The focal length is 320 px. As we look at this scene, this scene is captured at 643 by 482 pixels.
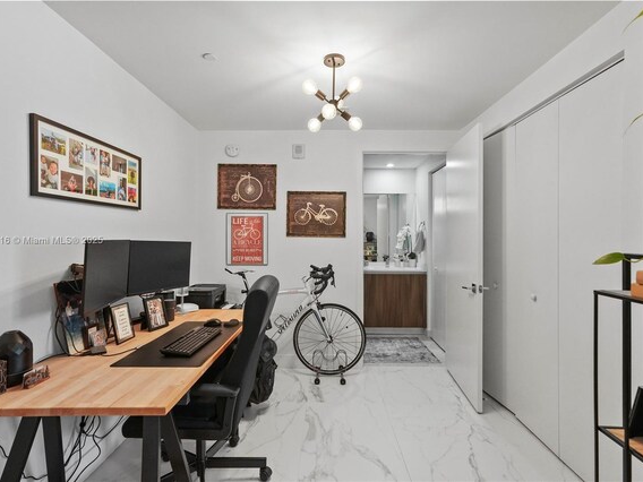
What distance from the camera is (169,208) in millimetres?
2842

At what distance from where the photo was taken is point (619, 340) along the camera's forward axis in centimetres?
160

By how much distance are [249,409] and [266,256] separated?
4.90 ft

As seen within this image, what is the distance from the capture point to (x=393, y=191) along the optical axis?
5.14m

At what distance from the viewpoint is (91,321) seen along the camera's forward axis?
1.74m

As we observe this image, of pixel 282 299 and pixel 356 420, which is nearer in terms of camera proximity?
pixel 356 420

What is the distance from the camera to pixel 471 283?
8.65 ft

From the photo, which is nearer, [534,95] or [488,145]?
[534,95]

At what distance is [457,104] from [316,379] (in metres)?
2.81

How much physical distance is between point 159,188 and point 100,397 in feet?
6.22

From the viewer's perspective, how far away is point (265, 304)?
1411 millimetres

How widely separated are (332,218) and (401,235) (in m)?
2.00

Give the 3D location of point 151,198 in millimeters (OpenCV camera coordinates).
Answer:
(-1365, -339, 2553)

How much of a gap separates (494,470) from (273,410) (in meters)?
1.57

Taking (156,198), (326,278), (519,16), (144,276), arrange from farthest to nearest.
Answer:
(326,278) → (156,198) → (144,276) → (519,16)

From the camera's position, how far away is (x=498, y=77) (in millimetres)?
2287

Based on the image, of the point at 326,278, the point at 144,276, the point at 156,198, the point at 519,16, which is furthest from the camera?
the point at 326,278

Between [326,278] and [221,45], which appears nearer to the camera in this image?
[221,45]

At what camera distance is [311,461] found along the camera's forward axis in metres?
1.99

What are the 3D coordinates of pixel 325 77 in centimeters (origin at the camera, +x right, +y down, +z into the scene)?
(3, -117, 228)

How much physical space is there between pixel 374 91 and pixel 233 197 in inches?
71.7

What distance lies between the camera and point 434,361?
364 cm

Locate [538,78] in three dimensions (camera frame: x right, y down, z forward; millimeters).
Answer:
(1458, -1093, 2159)
